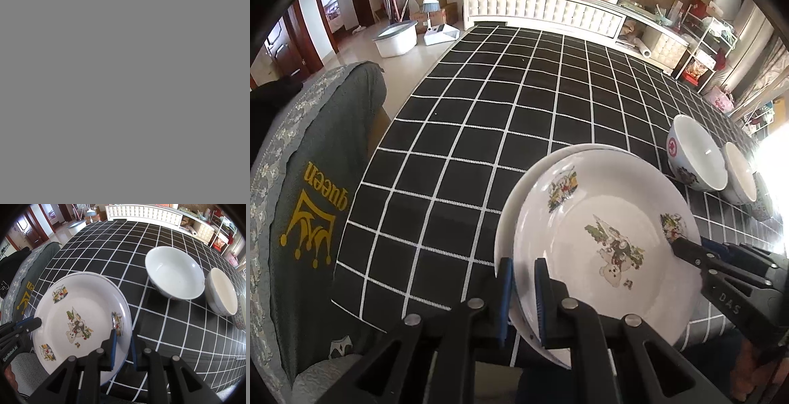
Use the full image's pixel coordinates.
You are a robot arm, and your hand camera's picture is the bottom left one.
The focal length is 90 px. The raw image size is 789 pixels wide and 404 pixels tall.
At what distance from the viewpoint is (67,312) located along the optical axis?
14.7 cm

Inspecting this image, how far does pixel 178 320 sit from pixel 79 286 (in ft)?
0.615

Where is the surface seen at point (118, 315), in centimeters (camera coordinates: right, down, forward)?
(-0.6, 0.9, 12.3)

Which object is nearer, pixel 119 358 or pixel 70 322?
pixel 119 358

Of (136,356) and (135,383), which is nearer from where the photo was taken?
(136,356)

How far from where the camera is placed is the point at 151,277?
123mm

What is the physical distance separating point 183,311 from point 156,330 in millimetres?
70

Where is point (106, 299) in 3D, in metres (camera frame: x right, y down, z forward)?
(-0.025, -0.013, 0.135)

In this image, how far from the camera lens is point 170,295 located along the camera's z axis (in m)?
0.119

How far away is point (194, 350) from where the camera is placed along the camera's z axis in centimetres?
13.2

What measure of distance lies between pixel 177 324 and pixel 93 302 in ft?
0.500

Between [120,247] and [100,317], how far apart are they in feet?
0.669

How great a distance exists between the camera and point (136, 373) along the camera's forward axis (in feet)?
0.427

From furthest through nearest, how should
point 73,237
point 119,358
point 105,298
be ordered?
point 73,237 → point 105,298 → point 119,358

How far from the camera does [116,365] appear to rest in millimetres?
100

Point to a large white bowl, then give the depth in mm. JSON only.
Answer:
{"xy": [173, 273], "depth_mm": 164}

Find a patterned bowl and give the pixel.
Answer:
(241, 315)

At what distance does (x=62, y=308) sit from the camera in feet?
0.487

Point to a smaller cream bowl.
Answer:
(221, 295)

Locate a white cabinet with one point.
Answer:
(143, 211)

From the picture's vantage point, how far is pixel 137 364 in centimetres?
6.5
